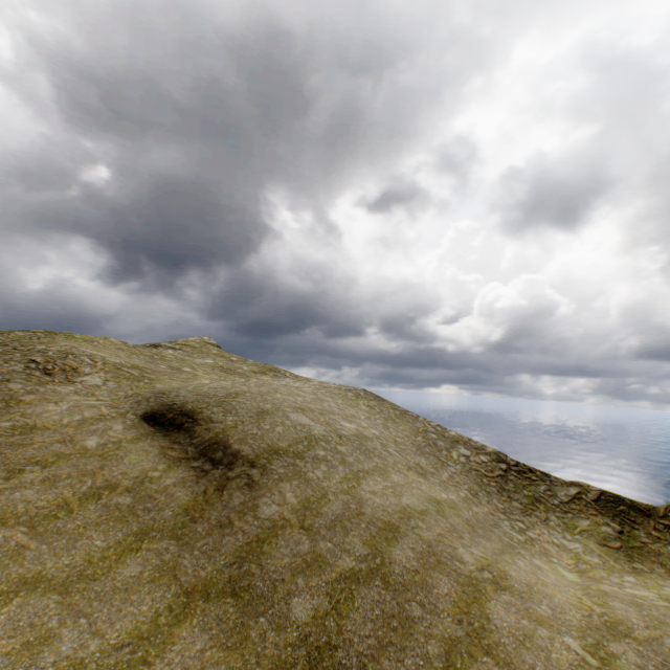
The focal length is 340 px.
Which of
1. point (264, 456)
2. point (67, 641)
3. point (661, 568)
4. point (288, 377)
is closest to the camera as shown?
point (67, 641)

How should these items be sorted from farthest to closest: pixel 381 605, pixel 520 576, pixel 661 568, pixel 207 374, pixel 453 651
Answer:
pixel 207 374, pixel 661 568, pixel 520 576, pixel 381 605, pixel 453 651

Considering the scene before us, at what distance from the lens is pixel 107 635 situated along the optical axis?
7871 mm

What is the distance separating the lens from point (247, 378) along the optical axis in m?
38.8

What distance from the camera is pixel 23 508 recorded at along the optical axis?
11.0 m

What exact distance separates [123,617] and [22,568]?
3.20m

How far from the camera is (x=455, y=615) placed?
9.45m

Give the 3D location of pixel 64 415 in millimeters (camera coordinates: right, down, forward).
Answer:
(-13897, 4113, 17203)

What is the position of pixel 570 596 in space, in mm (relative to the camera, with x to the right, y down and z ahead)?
(7925, 8808, 11297)

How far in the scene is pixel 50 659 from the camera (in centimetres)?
716

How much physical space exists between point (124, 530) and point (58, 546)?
1.69 m

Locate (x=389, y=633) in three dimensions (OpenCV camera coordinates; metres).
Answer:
(1.43, 7.76, 8.70)

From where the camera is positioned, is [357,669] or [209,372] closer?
[357,669]

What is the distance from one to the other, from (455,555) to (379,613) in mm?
4403

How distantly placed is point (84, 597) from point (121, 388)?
17.0m

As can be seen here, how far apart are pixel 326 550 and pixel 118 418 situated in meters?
13.7

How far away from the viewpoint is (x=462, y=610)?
378 inches

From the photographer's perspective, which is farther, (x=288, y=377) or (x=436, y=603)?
(x=288, y=377)

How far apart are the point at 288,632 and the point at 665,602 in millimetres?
15648

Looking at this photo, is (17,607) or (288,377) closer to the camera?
(17,607)

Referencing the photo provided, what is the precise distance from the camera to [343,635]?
28.0ft

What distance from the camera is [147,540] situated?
10.8m

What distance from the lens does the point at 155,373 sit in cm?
2788
